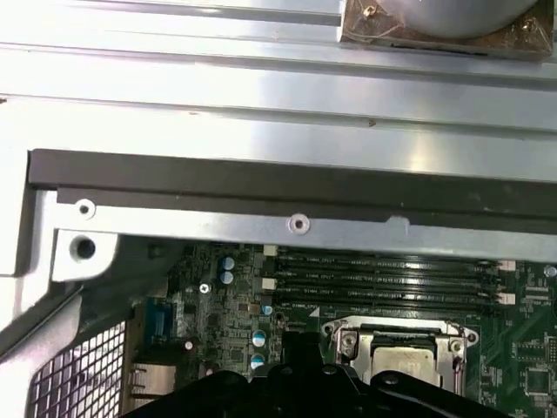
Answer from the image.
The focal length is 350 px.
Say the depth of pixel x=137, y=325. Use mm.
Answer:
198 millimetres
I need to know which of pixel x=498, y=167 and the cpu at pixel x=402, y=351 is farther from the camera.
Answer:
pixel x=498, y=167
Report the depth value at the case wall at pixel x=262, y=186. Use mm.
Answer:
79 millimetres
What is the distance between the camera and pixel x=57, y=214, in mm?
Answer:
81 millimetres
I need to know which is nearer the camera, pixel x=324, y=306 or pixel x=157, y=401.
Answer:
pixel x=157, y=401
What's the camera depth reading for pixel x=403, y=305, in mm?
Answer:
224 millimetres
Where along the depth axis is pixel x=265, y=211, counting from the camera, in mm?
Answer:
80 millimetres
